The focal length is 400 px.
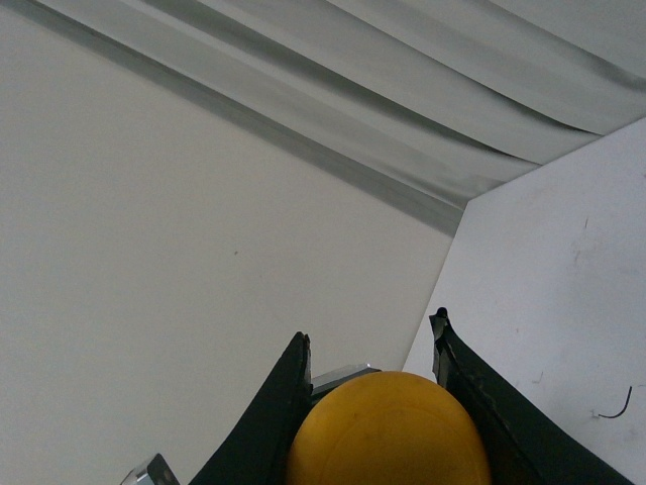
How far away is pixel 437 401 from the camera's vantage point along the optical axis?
72 mm

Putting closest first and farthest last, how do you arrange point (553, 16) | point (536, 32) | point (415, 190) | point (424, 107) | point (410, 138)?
point (553, 16) → point (536, 32) → point (424, 107) → point (410, 138) → point (415, 190)

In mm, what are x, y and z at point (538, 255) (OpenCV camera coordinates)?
(314, 11, 584)

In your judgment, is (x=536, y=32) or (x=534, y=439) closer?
(x=534, y=439)

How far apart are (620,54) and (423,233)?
0.519 metres

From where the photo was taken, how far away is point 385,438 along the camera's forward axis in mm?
66

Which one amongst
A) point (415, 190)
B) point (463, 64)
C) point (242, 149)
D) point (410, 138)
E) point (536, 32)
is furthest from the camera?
point (415, 190)

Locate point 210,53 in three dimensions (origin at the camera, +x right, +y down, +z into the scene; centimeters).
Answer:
(-19.0, -32.7, 67.2)

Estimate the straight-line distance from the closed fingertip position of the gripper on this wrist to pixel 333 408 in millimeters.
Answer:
32

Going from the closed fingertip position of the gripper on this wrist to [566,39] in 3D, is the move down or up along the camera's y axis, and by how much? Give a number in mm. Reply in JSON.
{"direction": "up", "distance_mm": 237}

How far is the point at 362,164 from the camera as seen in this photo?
0.881m

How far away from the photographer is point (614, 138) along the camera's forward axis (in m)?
0.529

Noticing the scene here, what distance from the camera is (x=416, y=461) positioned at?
6.5 cm

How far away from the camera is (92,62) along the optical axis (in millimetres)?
789

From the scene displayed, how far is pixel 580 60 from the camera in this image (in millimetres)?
434

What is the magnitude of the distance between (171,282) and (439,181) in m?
0.585

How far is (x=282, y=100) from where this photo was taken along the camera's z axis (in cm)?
74.0

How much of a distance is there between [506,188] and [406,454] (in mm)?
781

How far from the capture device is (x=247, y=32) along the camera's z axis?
0.587 metres

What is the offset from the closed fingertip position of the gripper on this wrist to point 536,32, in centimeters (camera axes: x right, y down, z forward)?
(21.7, -24.9, 32.0)

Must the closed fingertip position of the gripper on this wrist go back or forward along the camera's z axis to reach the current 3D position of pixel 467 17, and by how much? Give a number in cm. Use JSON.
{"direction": "forward", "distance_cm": 33.1}

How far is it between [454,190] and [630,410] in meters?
0.572

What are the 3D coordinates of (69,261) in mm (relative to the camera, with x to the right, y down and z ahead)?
(-488, 26, 764)

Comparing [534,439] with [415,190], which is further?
[415,190]

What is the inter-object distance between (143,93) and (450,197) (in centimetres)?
68.3

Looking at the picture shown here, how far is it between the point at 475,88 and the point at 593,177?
199 mm

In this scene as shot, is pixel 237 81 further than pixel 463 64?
Yes
